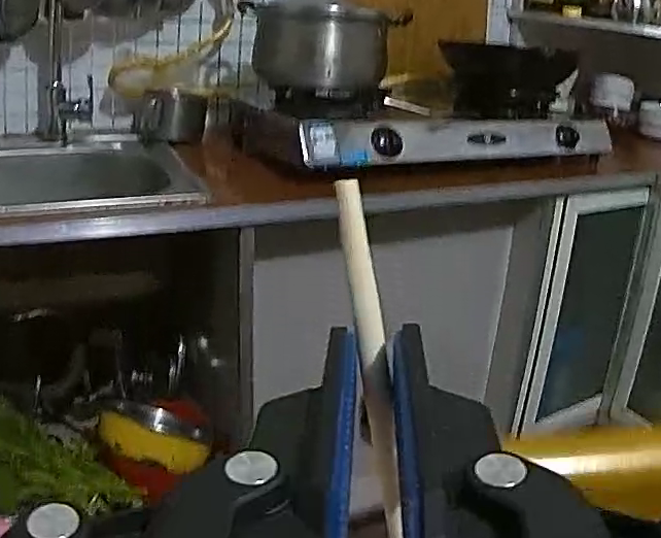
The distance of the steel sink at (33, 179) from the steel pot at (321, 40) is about 20.9 inches.
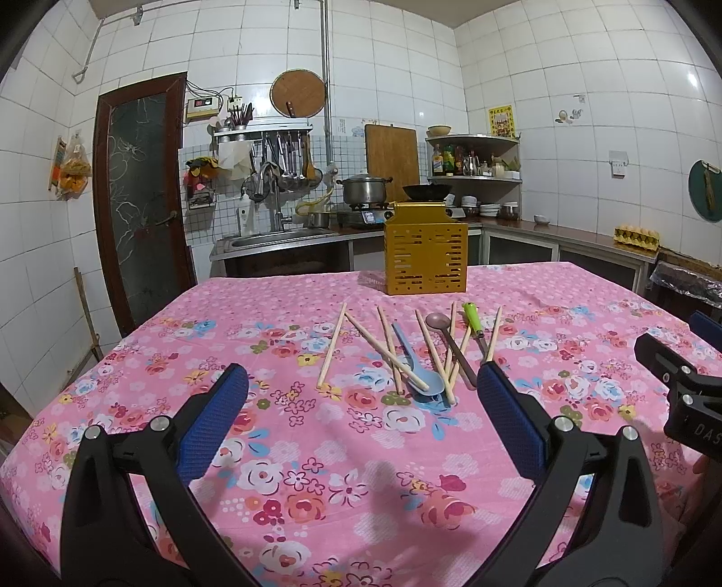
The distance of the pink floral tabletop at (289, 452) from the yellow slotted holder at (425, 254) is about 15.8 inches.
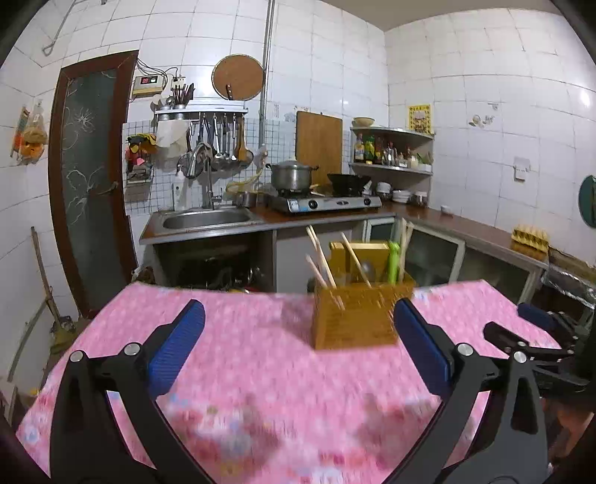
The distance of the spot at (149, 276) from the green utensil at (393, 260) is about 51.3 inches.
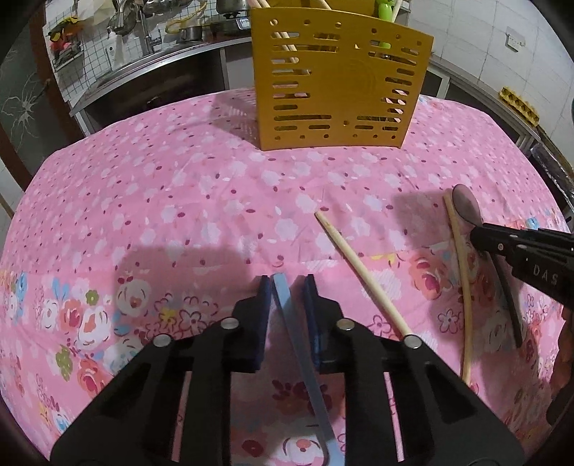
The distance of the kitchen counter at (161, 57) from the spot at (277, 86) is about 30.7 inches.
